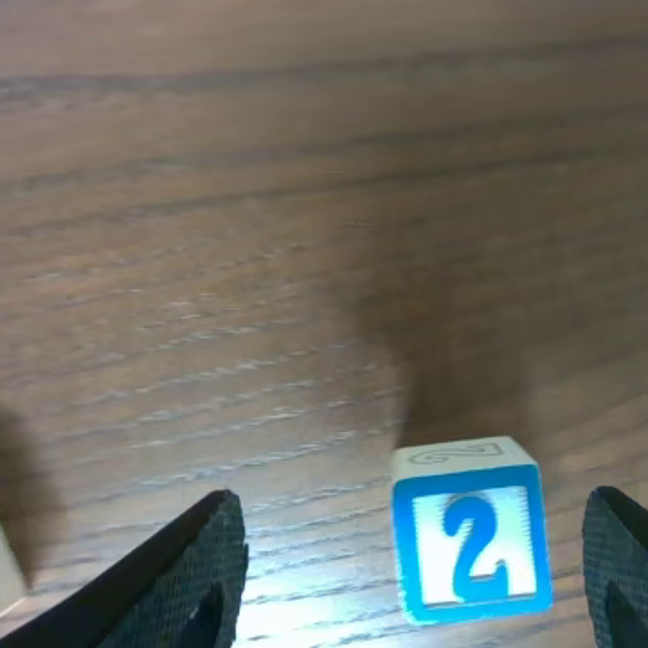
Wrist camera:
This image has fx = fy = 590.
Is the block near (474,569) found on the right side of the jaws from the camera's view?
Yep.
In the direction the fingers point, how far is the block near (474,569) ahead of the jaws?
9 millimeters.
